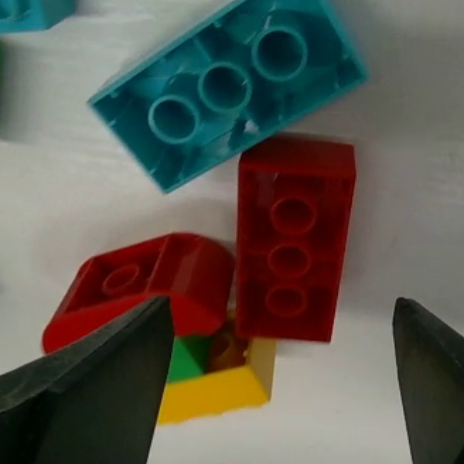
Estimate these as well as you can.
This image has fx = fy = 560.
Question: To approach the red arched brick at x=136, y=285 from the side facing the yellow brick at x=221, y=388, do I come in from the right or left, in the camera view?
Answer: Right.

Question: If this image were shown on a transparent display and viewed from its back, is the yellow brick at x=221, y=388 to the right or left of the red arched brick at x=136, y=285?
Answer: Left.

